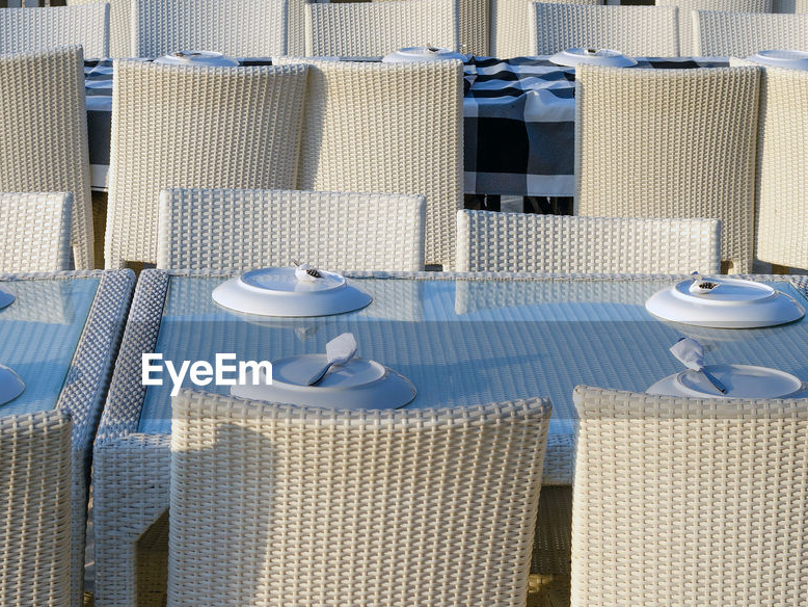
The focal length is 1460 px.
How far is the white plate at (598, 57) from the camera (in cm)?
442.2
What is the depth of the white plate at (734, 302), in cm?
227.7
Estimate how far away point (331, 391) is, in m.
1.854
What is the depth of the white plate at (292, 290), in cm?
232.6
